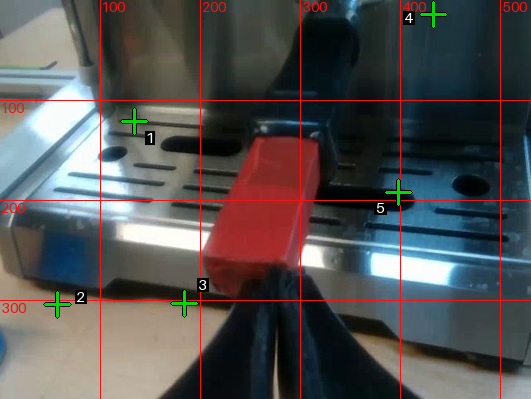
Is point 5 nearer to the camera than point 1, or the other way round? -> point 5
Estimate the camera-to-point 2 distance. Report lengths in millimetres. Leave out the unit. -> 320
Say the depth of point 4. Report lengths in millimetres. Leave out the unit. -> 282
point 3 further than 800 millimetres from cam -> nope
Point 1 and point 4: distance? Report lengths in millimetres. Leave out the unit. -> 211
